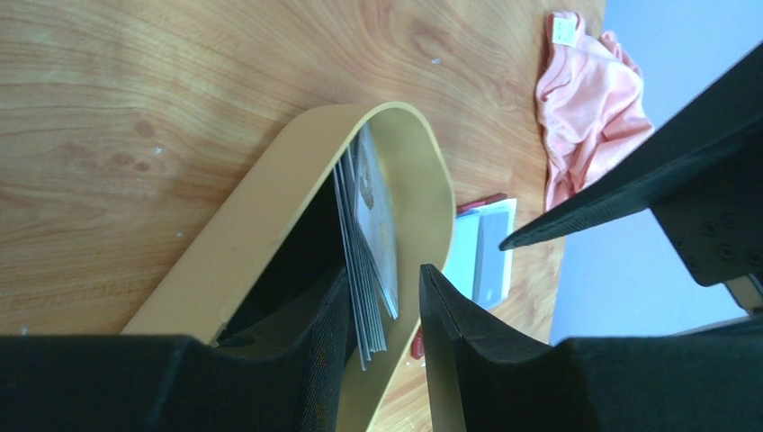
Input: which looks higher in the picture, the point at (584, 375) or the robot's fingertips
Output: the robot's fingertips
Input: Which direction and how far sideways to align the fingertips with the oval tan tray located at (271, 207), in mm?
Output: left: 35 millimetres
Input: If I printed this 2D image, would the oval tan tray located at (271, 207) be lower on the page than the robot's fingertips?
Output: no
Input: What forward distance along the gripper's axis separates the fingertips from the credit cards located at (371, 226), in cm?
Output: 1.5 centimetres
